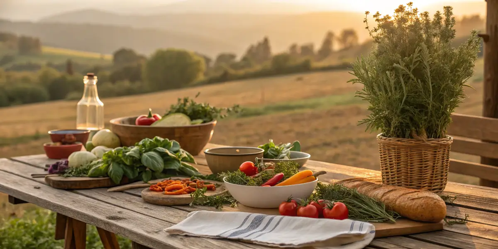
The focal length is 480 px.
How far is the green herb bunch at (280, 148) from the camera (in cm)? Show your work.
Edge pixels: (258, 147), (300, 148)
Actual size: about 23.9 cm
Apparent size = sqrt((300 - 258)^2 + (148 - 147)^2) = 42 px
Distance = focal length * actual size / apparent size = 480 * 23.9 / 42 = 273.1 cm
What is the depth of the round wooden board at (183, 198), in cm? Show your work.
Edge pixels: (140, 195), (226, 189)
Actual size: about 36.7 cm
Apparent size = sqrt((226 - 140)^2 + (195 - 189)^2) = 86 px
Distance = focal length * actual size / apparent size = 480 * 36.7 / 86 = 204.8 cm
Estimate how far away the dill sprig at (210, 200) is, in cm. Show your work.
Edge pixels: (190, 196), (237, 201)
Actual size: about 19.7 cm
Apparent size = sqrt((237 - 190)^2 + (201 - 196)^2) = 47 px
Distance = focal length * actual size / apparent size = 480 * 19.7 / 47 = 201.2 cm
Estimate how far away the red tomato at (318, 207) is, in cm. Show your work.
Edge pixels: (318, 199), (318, 217)
Actual size: about 6.5 cm
Apparent size = 217 - 199 = 18 px
Distance = focal length * actual size / apparent size = 480 * 6.5 / 18 = 173.3 cm
